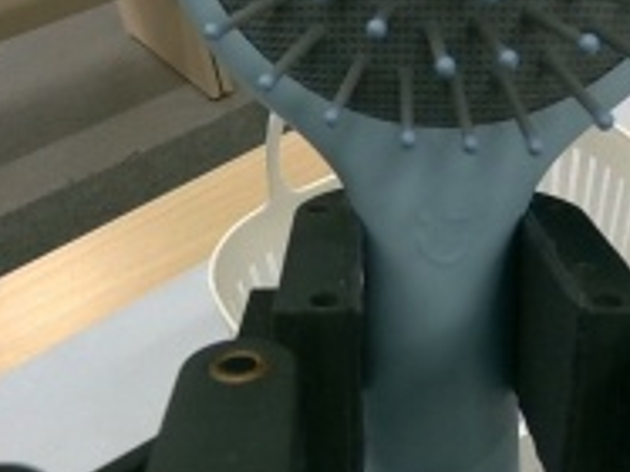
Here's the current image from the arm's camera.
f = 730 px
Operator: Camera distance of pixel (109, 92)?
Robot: 194.0cm.
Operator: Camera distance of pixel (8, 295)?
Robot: 43.8cm.
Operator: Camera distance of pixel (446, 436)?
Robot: 9.3cm.
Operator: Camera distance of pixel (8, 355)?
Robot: 40.3cm.
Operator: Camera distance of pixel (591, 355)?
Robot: 7.4cm.
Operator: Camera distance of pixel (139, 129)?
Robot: 178.8cm.
